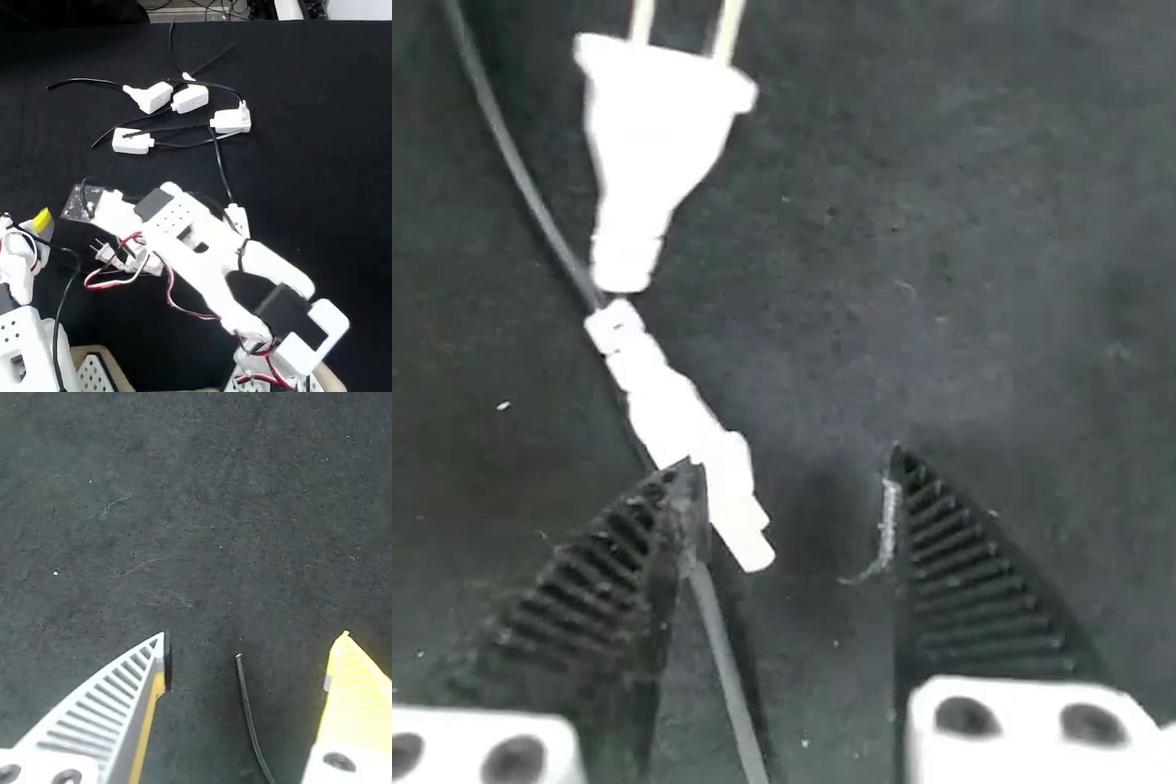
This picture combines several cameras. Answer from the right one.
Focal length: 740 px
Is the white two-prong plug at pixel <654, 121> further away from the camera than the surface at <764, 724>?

no

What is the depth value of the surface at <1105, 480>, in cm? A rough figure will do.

That's 15 cm.

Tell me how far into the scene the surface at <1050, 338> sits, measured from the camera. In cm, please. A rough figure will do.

The depth is 14 cm.

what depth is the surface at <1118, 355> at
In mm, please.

Close to 140 mm.

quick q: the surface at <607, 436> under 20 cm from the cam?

yes

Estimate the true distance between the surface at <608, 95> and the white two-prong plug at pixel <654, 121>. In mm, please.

roughly 11 mm

